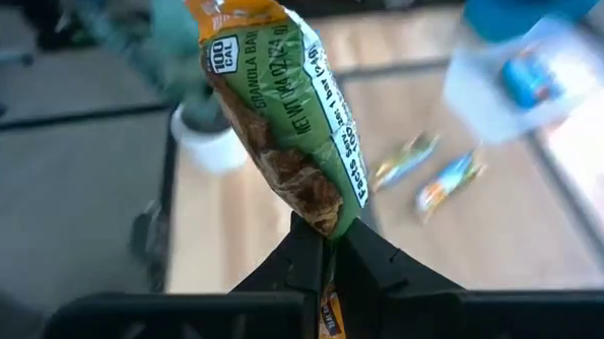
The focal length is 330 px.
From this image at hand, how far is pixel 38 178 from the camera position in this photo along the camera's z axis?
1.428 meters

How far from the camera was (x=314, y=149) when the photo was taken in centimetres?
8.2

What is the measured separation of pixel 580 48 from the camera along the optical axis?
0.576 meters

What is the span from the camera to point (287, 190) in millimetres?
86

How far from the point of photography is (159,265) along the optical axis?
39.2cm

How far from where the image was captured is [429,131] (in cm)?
49.8

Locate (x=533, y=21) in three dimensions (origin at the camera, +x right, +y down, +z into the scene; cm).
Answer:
(39.5, -25.2, 55.8)

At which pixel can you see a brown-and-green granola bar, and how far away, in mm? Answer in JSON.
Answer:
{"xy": [283, 111], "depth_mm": 78}

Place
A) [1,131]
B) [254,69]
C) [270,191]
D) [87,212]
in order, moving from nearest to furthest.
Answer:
[254,69] → [270,191] → [87,212] → [1,131]

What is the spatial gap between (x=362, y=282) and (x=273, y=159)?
0.036 metres

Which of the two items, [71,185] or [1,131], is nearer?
[71,185]

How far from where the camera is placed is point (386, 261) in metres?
0.070

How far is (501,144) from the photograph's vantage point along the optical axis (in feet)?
1.571

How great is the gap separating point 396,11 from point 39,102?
6.077 feet

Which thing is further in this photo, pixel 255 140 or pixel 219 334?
pixel 255 140

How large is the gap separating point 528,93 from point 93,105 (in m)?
1.819

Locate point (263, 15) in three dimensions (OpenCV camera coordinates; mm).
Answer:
(-9, -35, 75)

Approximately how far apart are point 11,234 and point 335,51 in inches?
57.57
